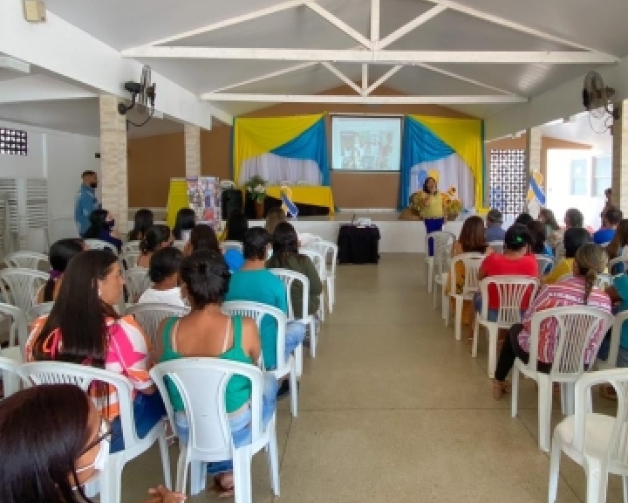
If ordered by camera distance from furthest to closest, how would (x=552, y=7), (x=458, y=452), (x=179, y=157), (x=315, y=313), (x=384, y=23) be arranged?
(x=179, y=157) > (x=384, y=23) > (x=552, y=7) > (x=315, y=313) > (x=458, y=452)

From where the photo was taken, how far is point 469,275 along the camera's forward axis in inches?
175

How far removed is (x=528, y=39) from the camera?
6.76 meters

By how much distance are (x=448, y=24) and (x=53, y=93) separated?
16.0ft

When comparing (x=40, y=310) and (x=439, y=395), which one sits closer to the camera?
(x=40, y=310)

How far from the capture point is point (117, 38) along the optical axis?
6.02 metres

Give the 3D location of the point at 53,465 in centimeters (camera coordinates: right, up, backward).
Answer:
(-39, -33, -91)

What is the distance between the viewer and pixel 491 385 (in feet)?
11.6

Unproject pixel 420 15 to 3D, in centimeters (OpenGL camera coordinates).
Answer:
(131, 289, -681)

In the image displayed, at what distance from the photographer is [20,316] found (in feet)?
9.91

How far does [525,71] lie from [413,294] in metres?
4.02

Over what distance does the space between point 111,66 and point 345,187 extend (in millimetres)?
7333

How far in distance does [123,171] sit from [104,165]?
0.69ft

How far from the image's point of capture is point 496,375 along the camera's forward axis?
3289mm

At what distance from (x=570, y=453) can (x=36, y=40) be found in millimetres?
4786

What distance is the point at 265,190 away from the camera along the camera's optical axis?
11582 millimetres

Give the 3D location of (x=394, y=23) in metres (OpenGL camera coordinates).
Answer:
(1.17, 3.30, -8.08)

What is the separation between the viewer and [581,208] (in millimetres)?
12987

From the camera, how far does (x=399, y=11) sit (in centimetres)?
748

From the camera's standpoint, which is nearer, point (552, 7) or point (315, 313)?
point (315, 313)

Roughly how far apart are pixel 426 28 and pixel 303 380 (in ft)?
19.2

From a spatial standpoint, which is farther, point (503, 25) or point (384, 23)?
point (384, 23)

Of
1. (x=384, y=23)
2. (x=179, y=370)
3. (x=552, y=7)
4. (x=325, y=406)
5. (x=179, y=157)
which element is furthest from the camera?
(x=179, y=157)
